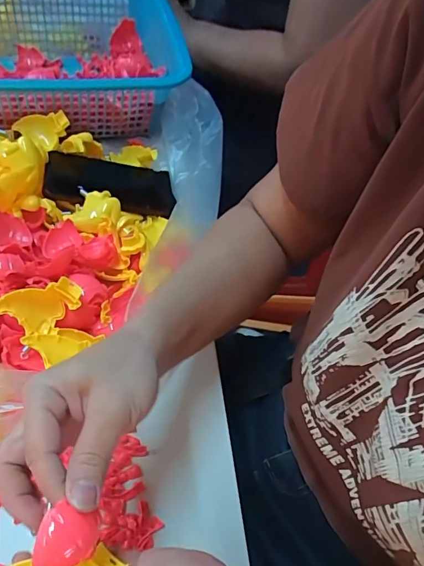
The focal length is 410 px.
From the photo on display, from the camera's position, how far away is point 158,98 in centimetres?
57.8

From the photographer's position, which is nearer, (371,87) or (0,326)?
(371,87)

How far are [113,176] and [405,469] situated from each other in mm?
472

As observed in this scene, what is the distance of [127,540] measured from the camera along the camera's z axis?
290mm

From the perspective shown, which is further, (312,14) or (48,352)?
(312,14)

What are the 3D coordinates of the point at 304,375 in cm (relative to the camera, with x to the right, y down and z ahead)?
(7.0, 7.6, 33.0)

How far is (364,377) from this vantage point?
0.293 meters

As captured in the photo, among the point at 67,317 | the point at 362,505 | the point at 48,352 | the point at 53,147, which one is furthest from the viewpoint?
the point at 53,147

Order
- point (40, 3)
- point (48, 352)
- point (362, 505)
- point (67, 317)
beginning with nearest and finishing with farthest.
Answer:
1. point (362, 505)
2. point (48, 352)
3. point (67, 317)
4. point (40, 3)

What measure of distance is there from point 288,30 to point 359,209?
0.528 metres

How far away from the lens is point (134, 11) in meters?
0.699

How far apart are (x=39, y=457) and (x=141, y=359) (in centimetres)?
8.1

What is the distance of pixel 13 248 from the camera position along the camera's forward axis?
15.64 inches

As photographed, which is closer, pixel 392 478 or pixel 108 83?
pixel 392 478

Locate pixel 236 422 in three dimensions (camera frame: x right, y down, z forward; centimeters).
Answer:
(2.8, 16.7, 47.0)

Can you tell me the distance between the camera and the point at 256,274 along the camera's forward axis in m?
0.366

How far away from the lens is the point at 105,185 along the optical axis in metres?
0.582

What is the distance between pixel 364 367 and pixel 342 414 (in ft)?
0.135

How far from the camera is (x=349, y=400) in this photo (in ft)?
0.985

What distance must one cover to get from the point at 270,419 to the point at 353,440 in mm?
167

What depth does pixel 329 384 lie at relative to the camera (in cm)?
30.3

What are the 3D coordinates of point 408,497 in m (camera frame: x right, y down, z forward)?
(0.117, 0.132, 0.251)

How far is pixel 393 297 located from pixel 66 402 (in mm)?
198
